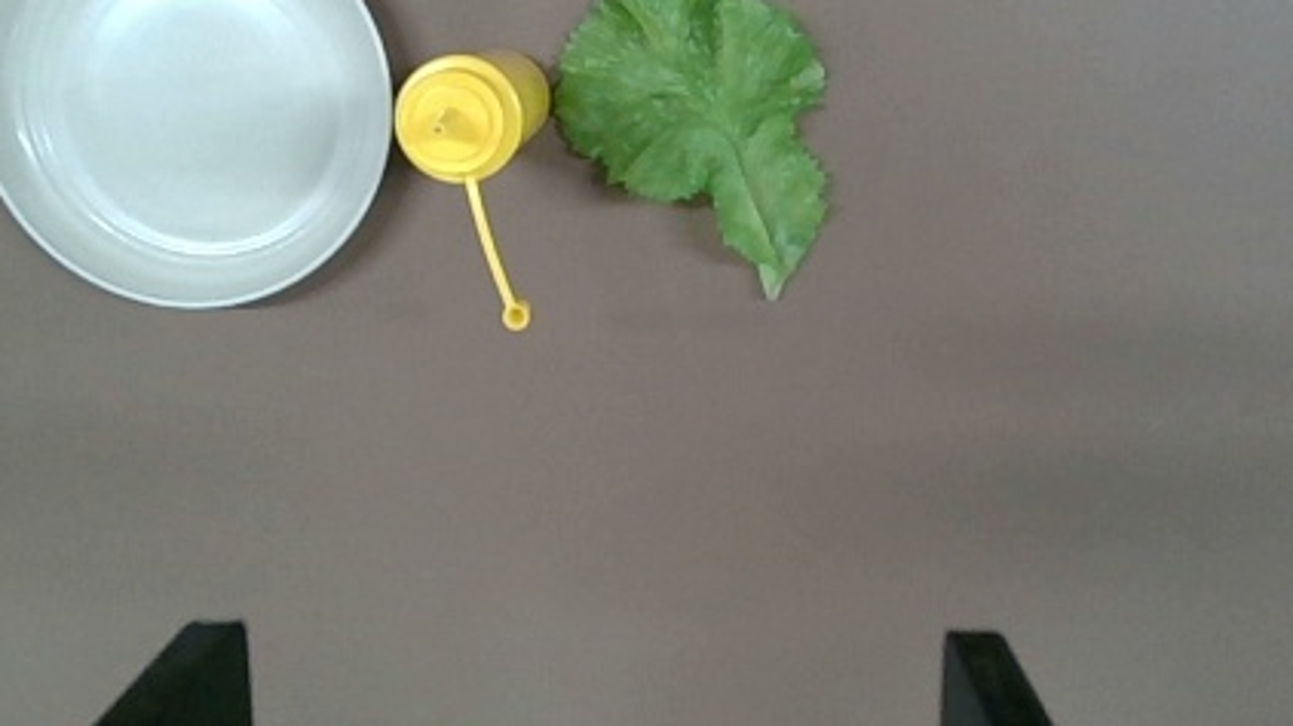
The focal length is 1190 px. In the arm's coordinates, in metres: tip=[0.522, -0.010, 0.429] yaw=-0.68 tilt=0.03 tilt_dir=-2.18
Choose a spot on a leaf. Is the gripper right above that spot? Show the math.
Leaf: at (687, 84)
Where the gripper would land: (652, 215)
Gap right in the image ≈ 0.018 m
Gap up in the image ≈ 0.066 m
Image right, in the arm's axes = (cos(yaw), sin(yaw)) = (cos(-0.68), sin(-0.68)) = (0.778, -0.629)
Image up, in the arm's axes = (-sin(yaw), cos(yaw)) = (0.629, 0.778)
Move = gap right × image right + gap up × image up = 0.018 × (0.778, -0.629) + 0.066 × (0.629, 0.778) = (0.056, 0.040) m
New position = tip + move = (0.522, -0.010) + (0.056, 0.040) = (0.578, 0.030) m
Length of the move = √(0.056² + 0.040²) = 0.069 m
Lined up (within 0.02 m)? 0.069 ≥ 0.02, so no
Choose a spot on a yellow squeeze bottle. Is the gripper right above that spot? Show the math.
Yellow squeeze bottle: at (476, 105)
Where the gripper would land: (652, 215)
Gap right in the image ≈ -0.060 m
Gap up in the image ≈ 0.063 m
Image right, in the arm's axes = (cos(yaw), sin(yaw)) = (cos(-0.68), sin(-0.68)) = (0.778, -0.629)
Image up, in the arm's axes = (-sin(yaw), cos(yaw)) = (0.629, 0.778)
Move = gap right × image right + gap up × image up = -0.060 × (0.778, -0.629) + 0.063 × (0.629, 0.778) = (-0.007, 0.087) m
New position = tip + move = (0.522, -0.010) + (-0.007, 0.087) = (0.515, 0.077) m
Length of the move = √((-0.007)² + 0.087²) = 0.087 m
Lined up (within 0.02 m)? 0.087 ≥ 0.02, so no
